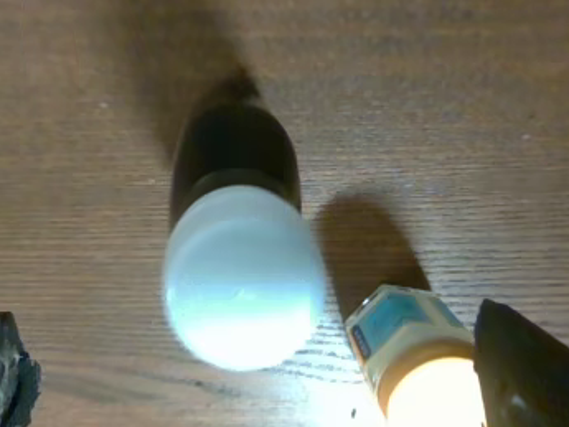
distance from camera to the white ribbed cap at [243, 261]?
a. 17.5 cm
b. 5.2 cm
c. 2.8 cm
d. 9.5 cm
d.

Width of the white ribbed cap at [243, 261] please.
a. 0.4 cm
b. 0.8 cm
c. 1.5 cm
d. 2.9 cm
d.

